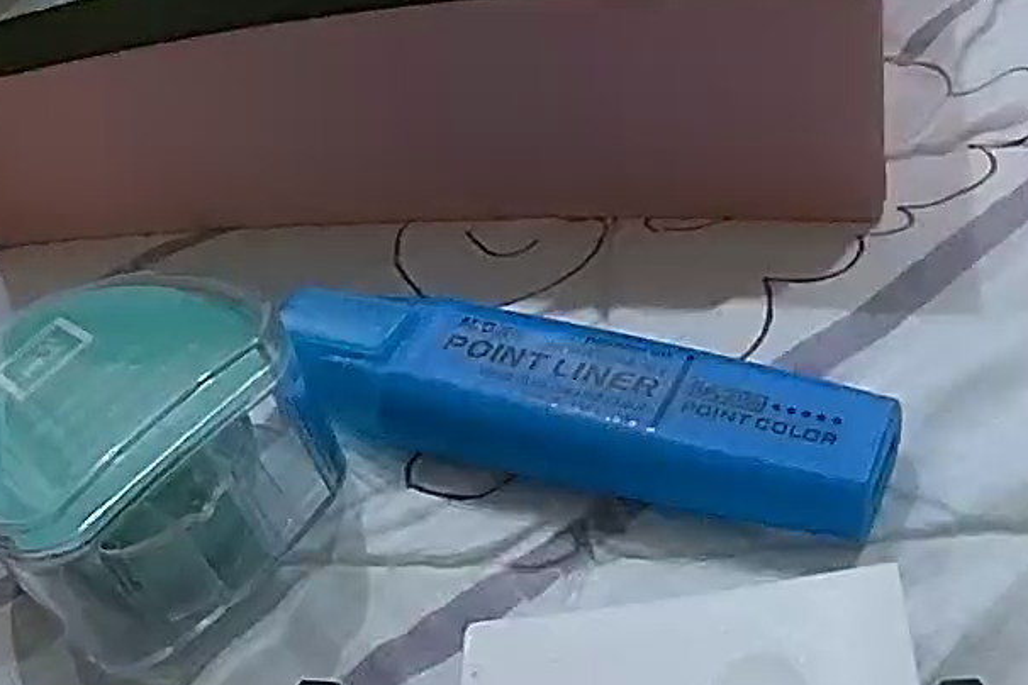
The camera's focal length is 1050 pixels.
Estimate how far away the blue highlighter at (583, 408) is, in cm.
15.1
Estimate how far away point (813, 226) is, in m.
0.18
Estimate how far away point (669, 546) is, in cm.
14.0
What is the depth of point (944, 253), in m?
0.17
